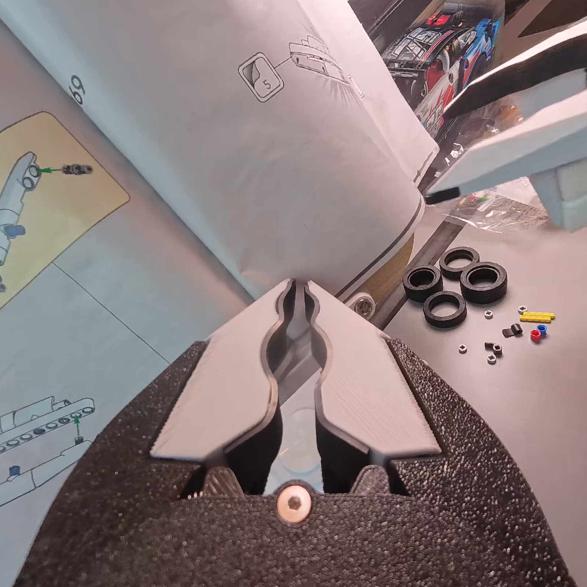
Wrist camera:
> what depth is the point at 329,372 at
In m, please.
0.082
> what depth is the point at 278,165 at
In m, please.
0.151
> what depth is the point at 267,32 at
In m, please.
0.153
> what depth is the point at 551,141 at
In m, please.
0.111
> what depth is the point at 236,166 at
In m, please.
0.144
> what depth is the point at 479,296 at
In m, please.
0.298
